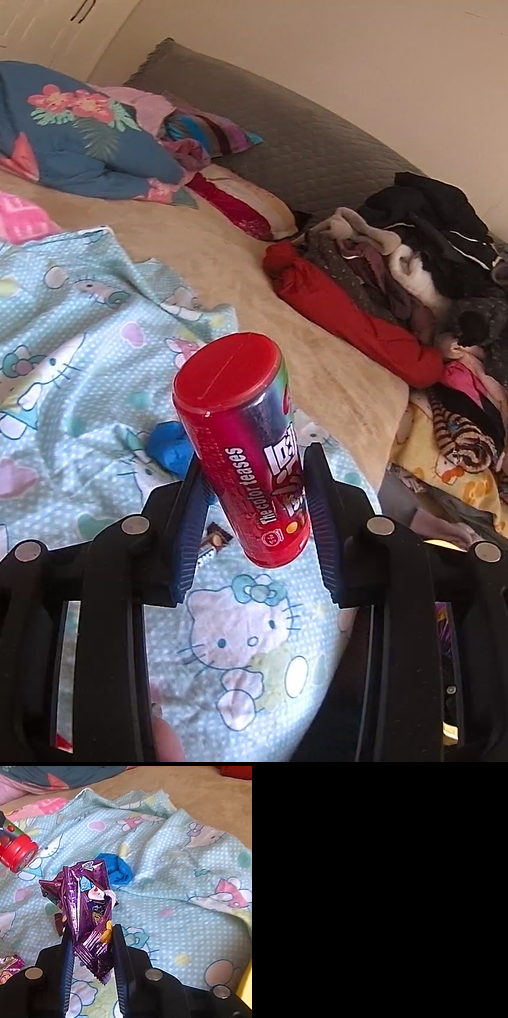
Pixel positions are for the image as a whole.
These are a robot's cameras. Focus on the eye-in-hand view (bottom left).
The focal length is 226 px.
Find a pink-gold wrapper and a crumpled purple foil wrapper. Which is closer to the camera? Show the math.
Pink-gold wrapper: pixel (9, 965), depth ~ 22.5 cm
Crumpled purple foil wrapper: pixel (88, 909), depth ~ 11.1 cm
Comparison: 11.1 < 22.5
Closer to the camera: crumpled purple foil wrapper
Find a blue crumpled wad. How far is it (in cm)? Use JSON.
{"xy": [115, 869], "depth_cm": 31.8}
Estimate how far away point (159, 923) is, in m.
0.25
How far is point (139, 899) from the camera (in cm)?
29.0
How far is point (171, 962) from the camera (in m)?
0.20
